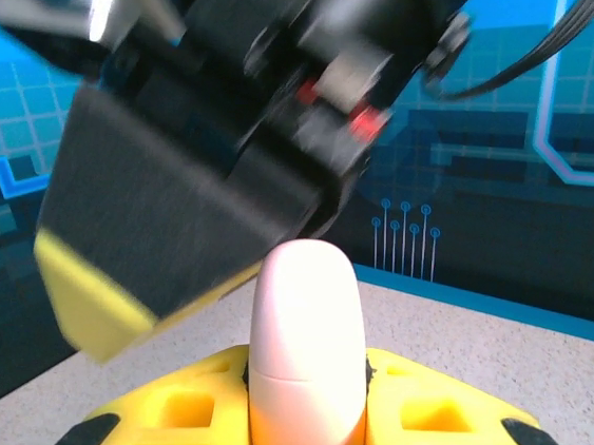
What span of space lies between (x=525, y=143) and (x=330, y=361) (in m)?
0.613

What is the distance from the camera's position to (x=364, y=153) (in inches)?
3.45

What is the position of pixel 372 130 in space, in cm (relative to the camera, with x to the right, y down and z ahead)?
(1.6, -2.0, 8.9)

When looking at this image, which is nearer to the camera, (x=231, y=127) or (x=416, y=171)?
(x=231, y=127)

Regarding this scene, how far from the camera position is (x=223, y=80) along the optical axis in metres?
0.093

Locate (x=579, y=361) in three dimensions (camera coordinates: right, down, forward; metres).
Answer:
(0.363, 0.178, 0.516)

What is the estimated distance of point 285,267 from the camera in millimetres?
75

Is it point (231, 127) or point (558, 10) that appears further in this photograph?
point (558, 10)

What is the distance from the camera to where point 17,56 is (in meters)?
0.493

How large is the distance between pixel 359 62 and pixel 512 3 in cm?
58.1

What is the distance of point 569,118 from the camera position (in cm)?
53.3

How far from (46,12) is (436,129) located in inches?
23.71

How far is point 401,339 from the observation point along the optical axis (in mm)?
584

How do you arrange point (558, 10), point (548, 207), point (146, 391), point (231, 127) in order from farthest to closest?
point (548, 207) → point (558, 10) → point (231, 127) → point (146, 391)

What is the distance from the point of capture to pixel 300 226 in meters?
0.095

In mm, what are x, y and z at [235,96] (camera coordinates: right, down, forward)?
(-14, -29, 95)

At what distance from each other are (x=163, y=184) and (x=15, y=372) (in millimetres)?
607

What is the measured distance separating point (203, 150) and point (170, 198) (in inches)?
0.57

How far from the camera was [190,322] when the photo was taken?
2.163ft

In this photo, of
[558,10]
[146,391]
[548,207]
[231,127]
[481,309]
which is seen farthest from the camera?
[481,309]

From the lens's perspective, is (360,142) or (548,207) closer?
(360,142)

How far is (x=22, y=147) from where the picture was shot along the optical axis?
1.681ft
